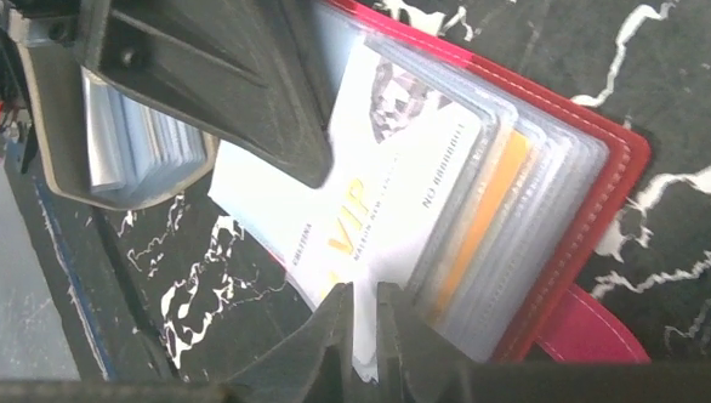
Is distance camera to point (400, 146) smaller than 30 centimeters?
Yes
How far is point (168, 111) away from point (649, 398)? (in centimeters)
It comes to 16.9 centimeters.
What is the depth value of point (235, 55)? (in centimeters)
Looks like 16.5 centimeters.
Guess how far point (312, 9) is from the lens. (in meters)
Point (312, 9) sits about 0.177 meters away.
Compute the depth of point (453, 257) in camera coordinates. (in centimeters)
Somewhere near 14.0 centimeters.
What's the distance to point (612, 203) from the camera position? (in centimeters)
13.0 centimeters from the camera.
